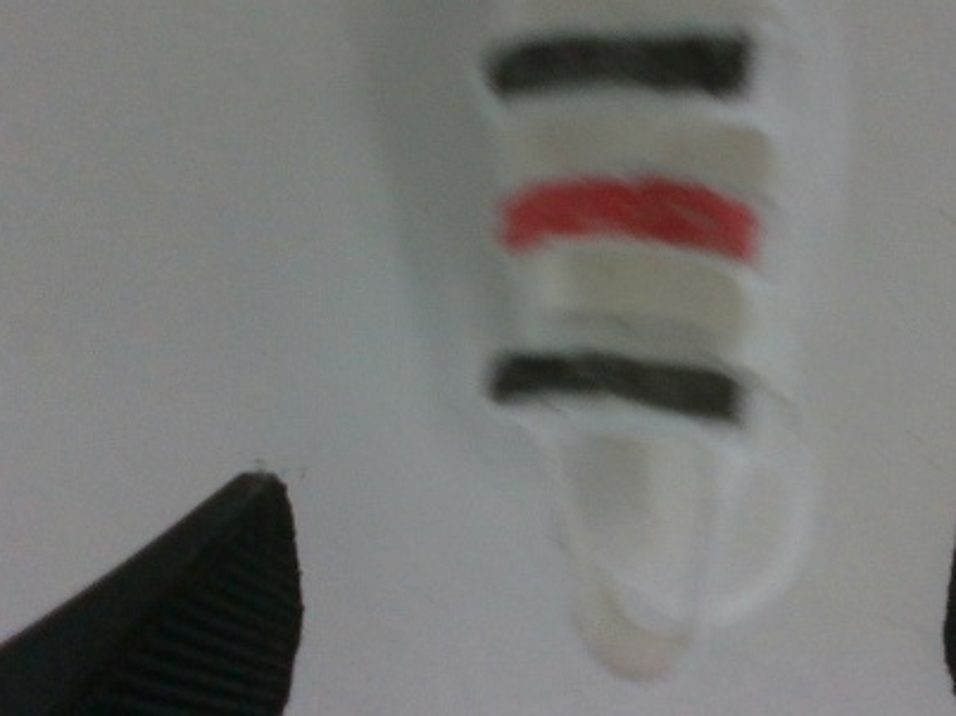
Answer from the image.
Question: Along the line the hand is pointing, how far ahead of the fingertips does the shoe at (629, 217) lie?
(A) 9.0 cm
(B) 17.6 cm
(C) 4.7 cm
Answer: (C)

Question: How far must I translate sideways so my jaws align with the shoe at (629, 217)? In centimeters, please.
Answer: right by 0.4 cm

